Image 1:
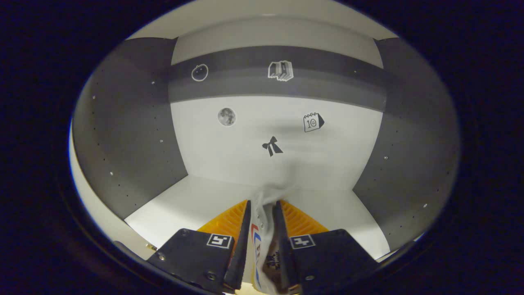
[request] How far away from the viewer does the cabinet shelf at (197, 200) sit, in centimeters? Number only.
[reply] 24.7
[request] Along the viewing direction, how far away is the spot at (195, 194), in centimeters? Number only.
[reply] 27.1
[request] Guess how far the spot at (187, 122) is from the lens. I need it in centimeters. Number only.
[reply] 26.9
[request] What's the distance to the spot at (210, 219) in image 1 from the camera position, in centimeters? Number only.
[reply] 19.8
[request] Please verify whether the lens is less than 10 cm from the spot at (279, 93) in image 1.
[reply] No
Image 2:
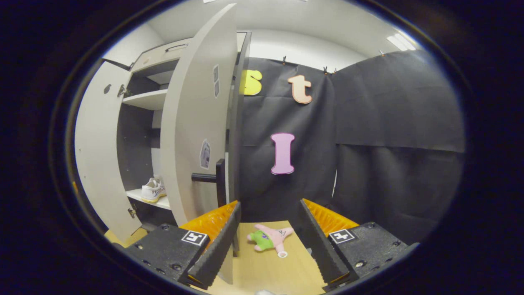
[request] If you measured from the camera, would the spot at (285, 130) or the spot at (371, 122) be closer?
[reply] spot at (371, 122)
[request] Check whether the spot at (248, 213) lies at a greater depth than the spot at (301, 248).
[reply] Yes
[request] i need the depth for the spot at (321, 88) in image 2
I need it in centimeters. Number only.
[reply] 93.0
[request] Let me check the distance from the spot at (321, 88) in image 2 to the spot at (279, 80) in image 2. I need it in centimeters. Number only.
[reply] 35.9
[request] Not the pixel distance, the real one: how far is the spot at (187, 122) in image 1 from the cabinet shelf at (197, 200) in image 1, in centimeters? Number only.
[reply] 20.6
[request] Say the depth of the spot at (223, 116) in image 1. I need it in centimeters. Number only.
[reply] 25.2
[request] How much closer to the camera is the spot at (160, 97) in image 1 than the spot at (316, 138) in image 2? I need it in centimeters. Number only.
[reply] 73.8
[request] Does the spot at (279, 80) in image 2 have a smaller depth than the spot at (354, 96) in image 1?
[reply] No
